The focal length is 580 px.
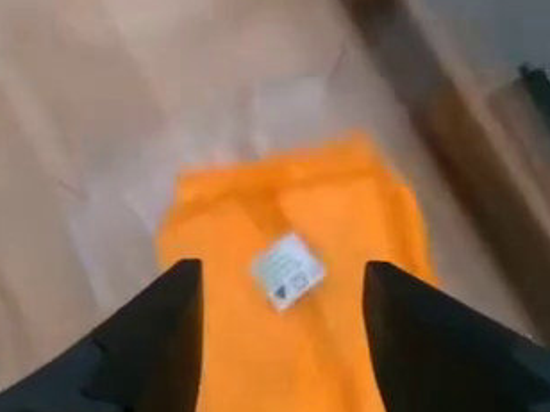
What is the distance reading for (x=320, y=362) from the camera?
19.2cm

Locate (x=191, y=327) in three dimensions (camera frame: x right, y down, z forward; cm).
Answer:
(-1.3, 1.8, 8.7)

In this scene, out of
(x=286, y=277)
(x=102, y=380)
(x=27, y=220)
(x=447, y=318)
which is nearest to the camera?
(x=102, y=380)

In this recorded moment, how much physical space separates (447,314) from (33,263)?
19.7 centimetres

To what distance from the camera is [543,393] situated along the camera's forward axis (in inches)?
2.48

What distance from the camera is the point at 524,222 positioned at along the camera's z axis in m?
0.250

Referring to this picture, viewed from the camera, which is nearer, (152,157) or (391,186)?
(391,186)

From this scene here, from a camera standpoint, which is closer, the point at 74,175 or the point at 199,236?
the point at 199,236

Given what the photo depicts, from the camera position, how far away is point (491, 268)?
248 millimetres

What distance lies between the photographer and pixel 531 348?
0.074 m

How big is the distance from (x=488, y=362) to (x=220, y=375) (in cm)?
13.9

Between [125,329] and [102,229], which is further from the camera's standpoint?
[102,229]

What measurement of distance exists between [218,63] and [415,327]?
0.194 meters

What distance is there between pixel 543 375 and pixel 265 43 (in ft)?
0.704

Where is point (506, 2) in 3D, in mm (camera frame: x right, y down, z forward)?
(105, -93, 269)

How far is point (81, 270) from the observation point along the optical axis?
0.775 ft

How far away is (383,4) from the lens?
0.263m

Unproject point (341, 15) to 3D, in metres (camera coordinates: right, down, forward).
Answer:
(0.030, -0.086, 0.261)

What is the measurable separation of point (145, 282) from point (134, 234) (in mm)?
21

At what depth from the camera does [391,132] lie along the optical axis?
0.252 metres

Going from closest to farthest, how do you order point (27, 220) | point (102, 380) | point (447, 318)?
point (102, 380) < point (447, 318) < point (27, 220)

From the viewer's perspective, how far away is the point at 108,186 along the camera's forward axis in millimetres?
242

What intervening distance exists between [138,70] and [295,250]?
115mm
